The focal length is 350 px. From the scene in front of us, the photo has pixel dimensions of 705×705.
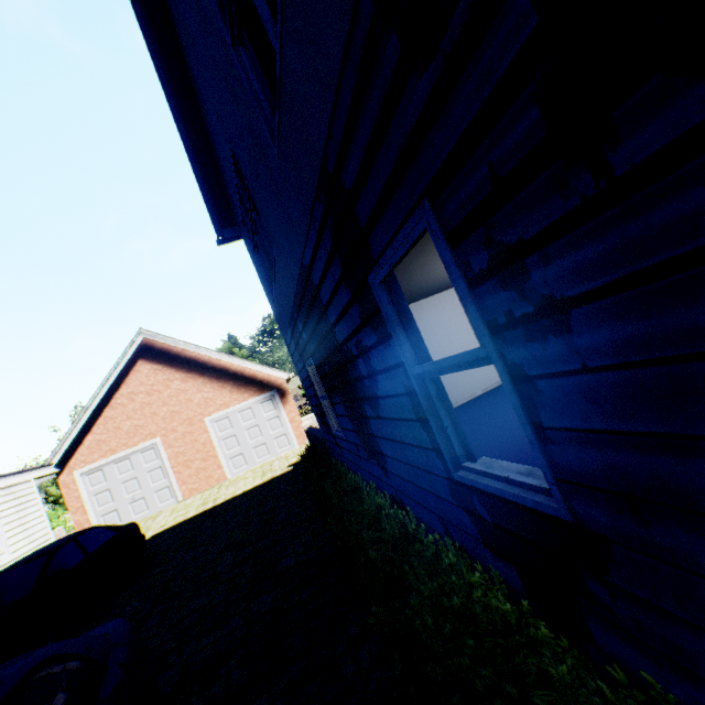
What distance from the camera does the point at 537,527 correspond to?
1825 mm

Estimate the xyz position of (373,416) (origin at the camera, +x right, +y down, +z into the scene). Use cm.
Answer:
(24, 73, 397)

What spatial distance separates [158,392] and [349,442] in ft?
44.1

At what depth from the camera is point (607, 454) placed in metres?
1.25

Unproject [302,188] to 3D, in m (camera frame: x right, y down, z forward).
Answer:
(-0.47, -1.53, 3.30)

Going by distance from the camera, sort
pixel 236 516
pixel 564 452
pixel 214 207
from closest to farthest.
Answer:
pixel 564 452 < pixel 214 207 < pixel 236 516

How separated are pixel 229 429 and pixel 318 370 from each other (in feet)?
39.7

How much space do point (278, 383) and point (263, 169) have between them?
13796mm

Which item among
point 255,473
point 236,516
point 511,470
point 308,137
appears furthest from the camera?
point 255,473

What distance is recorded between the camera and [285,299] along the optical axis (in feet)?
21.8

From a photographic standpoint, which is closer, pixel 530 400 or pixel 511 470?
pixel 530 400

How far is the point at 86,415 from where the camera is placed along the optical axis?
14922mm

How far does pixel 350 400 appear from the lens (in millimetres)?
4746

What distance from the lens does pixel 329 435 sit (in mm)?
8141

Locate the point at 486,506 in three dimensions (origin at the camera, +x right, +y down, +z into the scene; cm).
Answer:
(86, 99, 226)

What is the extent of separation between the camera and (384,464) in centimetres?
432

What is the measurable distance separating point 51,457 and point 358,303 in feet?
56.9

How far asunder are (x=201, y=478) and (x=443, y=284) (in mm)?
13669

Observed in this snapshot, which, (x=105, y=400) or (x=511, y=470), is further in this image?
(x=105, y=400)

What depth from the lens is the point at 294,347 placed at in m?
8.08

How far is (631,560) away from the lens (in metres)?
1.33

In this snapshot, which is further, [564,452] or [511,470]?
[511,470]

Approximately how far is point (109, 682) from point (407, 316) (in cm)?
345
